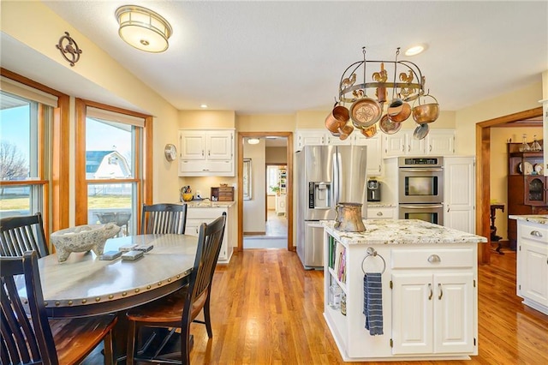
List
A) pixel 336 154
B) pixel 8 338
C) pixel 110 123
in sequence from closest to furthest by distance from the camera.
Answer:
1. pixel 8 338
2. pixel 110 123
3. pixel 336 154

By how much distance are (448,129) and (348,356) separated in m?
4.04

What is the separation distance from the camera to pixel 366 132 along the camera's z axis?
2.30m

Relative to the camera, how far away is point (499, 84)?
302 centimetres

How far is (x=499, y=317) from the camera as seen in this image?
2.35 m

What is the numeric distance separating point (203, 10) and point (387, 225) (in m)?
2.18

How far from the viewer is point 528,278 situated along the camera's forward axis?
252cm

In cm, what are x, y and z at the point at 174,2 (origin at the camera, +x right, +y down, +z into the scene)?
(-65, -116, 160)

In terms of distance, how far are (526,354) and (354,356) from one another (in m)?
1.33

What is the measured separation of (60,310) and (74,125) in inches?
76.1

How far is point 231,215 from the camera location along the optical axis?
4121mm

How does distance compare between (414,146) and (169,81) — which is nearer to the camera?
(169,81)

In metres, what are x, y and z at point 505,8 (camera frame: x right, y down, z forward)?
(1.57, -1.18, 1.67)

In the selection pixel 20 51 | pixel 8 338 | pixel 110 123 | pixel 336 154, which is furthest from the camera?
pixel 336 154

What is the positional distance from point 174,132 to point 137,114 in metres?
0.86

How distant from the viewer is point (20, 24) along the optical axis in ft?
4.85

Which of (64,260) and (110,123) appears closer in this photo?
(64,260)

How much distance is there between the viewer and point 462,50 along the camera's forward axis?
2.22 meters

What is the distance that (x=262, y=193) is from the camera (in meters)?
6.12

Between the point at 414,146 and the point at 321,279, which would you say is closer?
the point at 321,279

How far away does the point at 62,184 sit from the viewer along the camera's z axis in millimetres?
2299

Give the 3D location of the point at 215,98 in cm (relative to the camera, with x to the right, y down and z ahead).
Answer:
(-83, -120, 351)

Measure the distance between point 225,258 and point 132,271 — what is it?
7.78 feet
